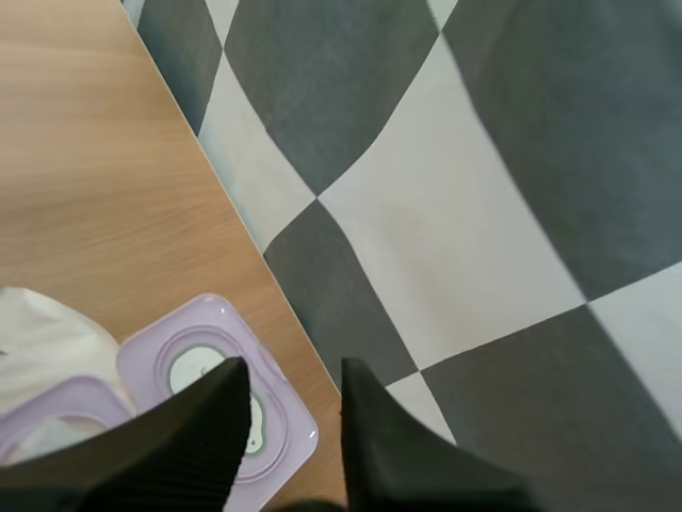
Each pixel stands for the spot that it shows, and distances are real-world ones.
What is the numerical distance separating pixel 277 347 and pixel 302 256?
0.079 m

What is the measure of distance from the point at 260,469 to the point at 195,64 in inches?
14.24

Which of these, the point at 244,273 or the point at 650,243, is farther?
the point at 244,273

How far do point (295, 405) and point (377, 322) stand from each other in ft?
0.333

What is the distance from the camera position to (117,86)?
383mm

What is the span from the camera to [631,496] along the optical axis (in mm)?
185

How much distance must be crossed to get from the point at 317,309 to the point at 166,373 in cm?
16.0

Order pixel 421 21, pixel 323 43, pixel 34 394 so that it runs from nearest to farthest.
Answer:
pixel 34 394
pixel 421 21
pixel 323 43

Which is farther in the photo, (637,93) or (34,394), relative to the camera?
(34,394)

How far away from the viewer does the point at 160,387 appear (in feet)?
0.681

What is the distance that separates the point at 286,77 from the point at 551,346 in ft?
0.847

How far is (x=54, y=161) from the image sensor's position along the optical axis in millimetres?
316

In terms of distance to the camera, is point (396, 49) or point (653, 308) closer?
point (653, 308)

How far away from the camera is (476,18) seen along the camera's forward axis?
0.633 feet

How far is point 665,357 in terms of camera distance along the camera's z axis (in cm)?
15.6

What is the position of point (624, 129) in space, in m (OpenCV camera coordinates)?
(0.104, -0.048, 0.151)

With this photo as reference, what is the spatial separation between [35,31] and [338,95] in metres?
0.293

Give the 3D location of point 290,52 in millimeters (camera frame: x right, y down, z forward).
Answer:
(-39, -154, 304)

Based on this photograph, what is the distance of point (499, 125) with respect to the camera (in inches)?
7.57

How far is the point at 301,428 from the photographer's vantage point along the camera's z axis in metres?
0.235

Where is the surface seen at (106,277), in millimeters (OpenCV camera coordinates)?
(-171, 13, 295)

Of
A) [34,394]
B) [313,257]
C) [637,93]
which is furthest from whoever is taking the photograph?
[313,257]

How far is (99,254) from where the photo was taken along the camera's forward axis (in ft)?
0.986
